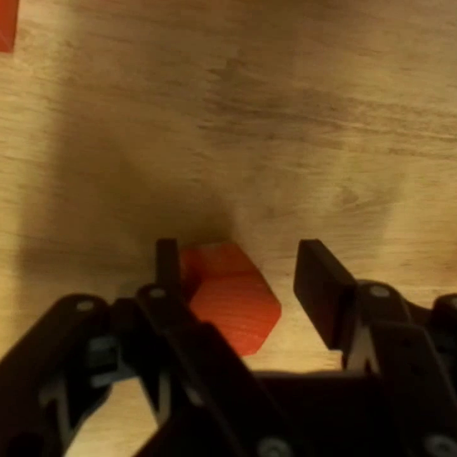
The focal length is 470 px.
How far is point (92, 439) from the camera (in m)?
0.213
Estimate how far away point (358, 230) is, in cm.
19.0
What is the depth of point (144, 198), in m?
0.172
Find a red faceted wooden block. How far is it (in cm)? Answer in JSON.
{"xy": [235, 306], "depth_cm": 15.5}
